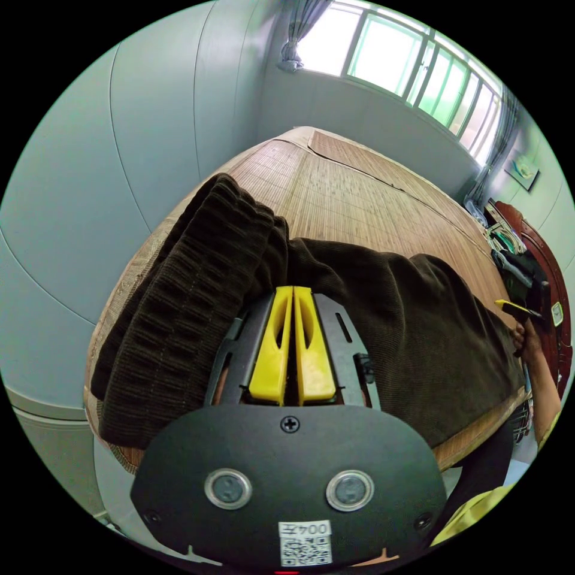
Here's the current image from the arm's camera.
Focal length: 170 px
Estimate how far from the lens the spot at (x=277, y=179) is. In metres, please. Around 0.338 metres.
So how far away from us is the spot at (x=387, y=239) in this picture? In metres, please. Roughly 0.341 metres from the viewpoint.
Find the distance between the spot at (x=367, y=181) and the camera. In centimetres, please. 50.5 centimetres, roughly.
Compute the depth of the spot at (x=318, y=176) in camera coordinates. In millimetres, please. 424 millimetres from the camera.
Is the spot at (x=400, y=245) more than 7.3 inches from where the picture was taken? yes
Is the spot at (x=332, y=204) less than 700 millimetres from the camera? yes
